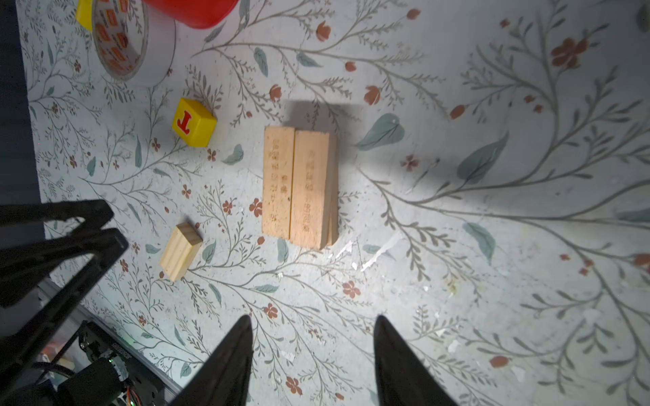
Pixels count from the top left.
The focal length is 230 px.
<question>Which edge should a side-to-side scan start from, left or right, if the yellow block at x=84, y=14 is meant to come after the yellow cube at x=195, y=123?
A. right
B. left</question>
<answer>A</answer>
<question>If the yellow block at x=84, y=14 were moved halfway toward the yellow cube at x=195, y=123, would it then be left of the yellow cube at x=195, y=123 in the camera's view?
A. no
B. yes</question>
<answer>B</answer>
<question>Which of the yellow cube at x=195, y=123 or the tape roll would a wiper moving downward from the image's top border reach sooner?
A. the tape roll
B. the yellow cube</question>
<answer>A</answer>
